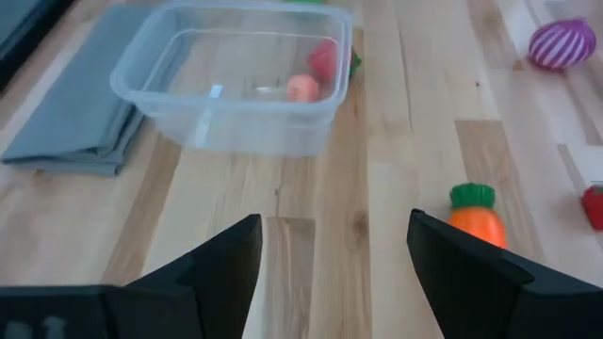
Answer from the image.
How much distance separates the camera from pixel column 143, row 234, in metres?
0.25 m.

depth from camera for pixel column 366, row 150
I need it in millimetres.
288 mm.

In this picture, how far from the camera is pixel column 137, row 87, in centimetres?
24 cm.

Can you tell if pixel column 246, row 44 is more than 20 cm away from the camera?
Yes.

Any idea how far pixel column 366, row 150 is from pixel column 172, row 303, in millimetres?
255 mm.

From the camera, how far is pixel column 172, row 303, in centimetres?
5 cm.

